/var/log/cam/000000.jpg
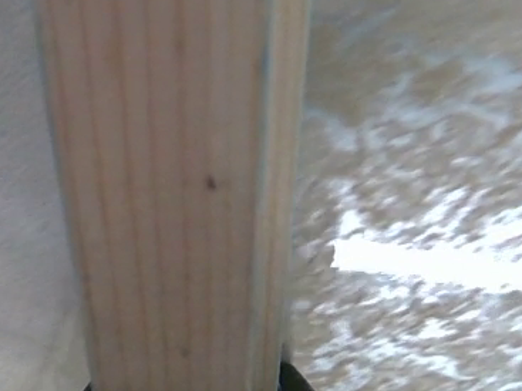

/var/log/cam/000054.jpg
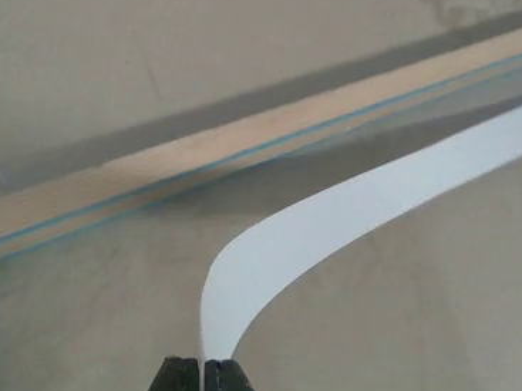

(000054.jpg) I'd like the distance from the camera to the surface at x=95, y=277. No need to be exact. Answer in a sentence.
The camera is 226 millimeters from the surface at x=95, y=277.
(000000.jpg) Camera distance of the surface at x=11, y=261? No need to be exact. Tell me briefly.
Maybe 80 millimeters.
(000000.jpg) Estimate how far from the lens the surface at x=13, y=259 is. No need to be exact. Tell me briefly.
About 80 millimeters from the camera.
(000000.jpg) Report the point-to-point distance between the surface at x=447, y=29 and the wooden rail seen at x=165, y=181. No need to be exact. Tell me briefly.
Around 38 millimeters.
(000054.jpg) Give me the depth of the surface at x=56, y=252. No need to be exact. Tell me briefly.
Somewhere near 222 millimeters.
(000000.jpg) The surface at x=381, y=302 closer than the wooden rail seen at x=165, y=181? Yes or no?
No.
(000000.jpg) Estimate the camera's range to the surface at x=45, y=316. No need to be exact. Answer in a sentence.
I'd say 86 millimeters.
